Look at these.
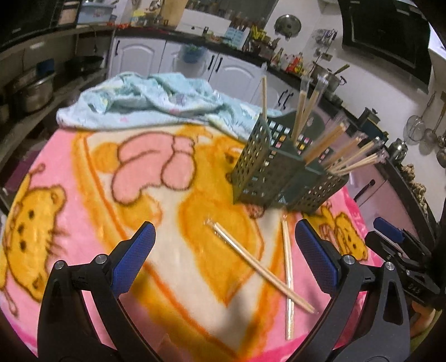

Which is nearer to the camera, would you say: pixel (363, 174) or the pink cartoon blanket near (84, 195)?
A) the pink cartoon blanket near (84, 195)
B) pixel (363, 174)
A

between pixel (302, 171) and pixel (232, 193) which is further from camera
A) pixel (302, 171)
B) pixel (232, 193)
B

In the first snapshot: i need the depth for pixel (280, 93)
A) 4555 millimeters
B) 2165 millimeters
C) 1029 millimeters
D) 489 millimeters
C

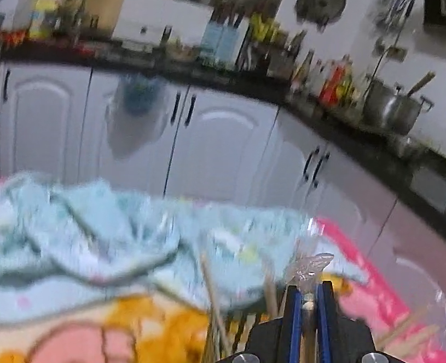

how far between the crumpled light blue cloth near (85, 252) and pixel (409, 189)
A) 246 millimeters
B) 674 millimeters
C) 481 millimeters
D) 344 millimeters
B

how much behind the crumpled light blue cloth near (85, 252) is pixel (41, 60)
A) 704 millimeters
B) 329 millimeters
A

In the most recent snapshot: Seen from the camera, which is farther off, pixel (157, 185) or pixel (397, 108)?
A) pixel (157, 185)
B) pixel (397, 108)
A

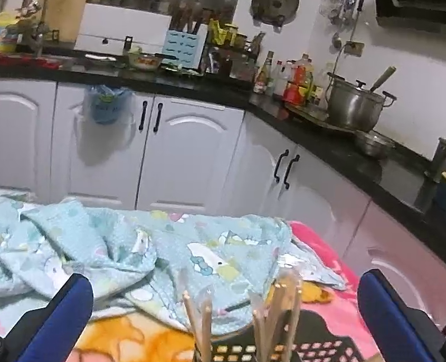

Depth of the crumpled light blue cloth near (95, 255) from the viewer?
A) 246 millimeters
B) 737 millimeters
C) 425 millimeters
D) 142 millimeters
C

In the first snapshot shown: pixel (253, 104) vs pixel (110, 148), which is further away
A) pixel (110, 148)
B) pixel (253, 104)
B

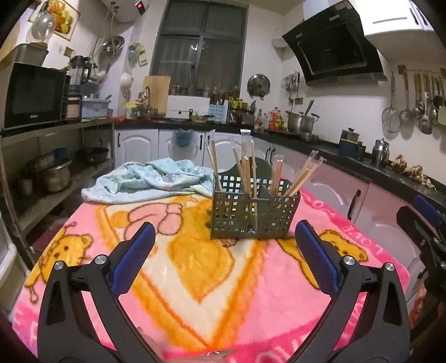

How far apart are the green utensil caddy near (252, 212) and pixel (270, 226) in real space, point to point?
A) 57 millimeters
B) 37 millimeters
A

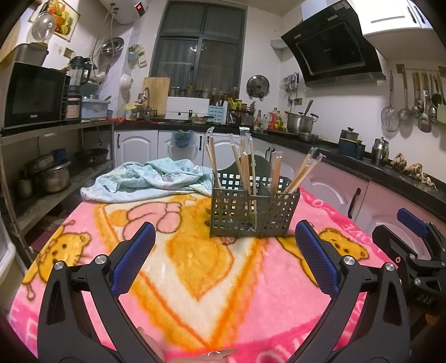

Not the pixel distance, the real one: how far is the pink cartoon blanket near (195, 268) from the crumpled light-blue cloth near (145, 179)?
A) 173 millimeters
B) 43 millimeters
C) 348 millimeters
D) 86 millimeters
C

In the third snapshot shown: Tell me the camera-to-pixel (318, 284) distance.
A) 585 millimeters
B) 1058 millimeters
A

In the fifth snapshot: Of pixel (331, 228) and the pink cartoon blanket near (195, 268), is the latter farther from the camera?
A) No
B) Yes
A

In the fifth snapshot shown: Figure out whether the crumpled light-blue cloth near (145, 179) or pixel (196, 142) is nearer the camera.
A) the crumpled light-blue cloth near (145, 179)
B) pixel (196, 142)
A

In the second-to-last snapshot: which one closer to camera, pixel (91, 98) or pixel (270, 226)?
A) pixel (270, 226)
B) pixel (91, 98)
A

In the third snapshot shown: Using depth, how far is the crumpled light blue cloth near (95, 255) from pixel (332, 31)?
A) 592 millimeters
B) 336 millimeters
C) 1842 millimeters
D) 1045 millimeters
C

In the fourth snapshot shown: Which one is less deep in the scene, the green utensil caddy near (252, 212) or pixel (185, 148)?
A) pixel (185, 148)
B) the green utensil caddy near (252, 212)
B

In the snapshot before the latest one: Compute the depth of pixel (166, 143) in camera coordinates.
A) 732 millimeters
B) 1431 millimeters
B

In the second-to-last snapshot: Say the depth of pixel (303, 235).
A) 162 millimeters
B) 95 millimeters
B

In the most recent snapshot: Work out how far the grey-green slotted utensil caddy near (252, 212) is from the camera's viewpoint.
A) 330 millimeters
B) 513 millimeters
A

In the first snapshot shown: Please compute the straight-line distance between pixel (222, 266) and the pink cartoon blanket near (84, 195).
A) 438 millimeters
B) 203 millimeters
B

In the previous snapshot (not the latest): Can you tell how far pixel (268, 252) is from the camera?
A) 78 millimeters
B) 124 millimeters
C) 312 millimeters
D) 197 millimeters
C

